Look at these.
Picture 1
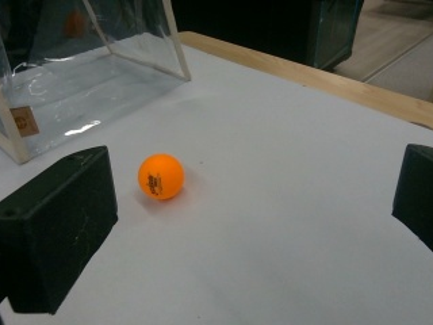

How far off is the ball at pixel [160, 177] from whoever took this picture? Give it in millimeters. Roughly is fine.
243
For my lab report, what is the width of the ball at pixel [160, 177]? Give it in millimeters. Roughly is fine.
38
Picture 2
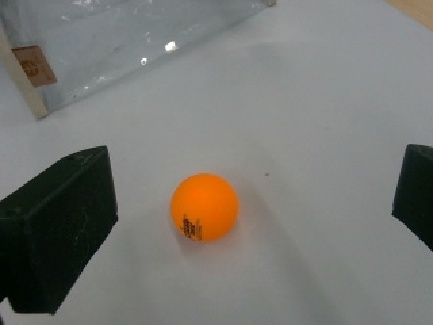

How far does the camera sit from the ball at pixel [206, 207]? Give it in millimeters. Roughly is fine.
158
